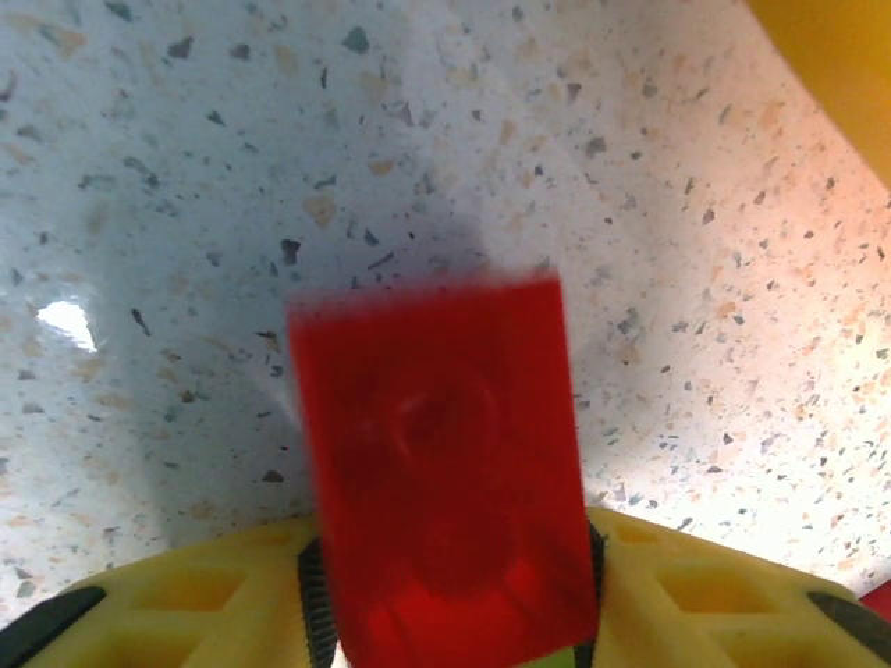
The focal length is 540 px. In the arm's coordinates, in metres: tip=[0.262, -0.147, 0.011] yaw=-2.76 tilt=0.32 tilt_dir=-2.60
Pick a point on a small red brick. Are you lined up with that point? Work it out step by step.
Small red brick: pixel (439, 459)
Spot straight below the gripper: (452, 532)
Offset right in the picture ≈ -0.007 m
Offset up in the picture ≈ 0.029 m
Picture right, in the arm's axes = (cos(yaw), sin(yaw)) = (cos(-2.76), sin(-2.76)) = (-0.928, -0.372)
Picture up, in the arm's axes = (-sin(yaw), cos(yaw)) = (0.372, -0.928)
Move = offset right × picture right + offset up × picture up = -0.007 × (-0.928, -0.372) + 0.029 × (0.372, -0.928) = (0.017, -0.024) m
New position = tip + move = (0.262, -0.147) + (0.017, -0.024) = (0.279, -0.171) m
Length of the move = √(0.017² + (-0.024)²) = 0.029 m
Lined up (within 0.02 m)? 0.029 ≥ 0.02, so no
